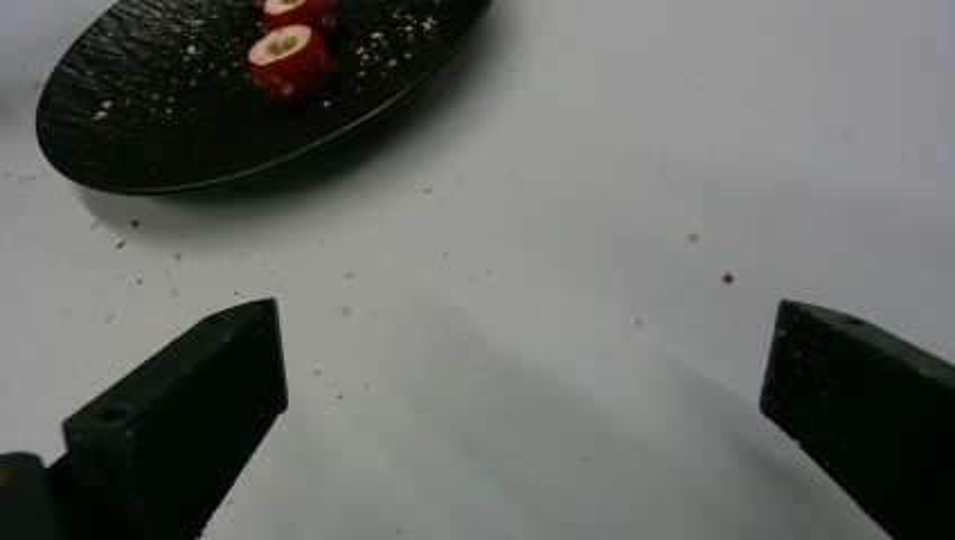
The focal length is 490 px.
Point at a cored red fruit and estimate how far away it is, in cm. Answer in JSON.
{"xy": [289, 57], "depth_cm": 17.8}
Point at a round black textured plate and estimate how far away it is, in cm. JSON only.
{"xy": [161, 124], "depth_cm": 20.2}
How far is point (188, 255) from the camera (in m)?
0.17
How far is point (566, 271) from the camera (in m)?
0.14
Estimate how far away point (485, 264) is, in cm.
14.7
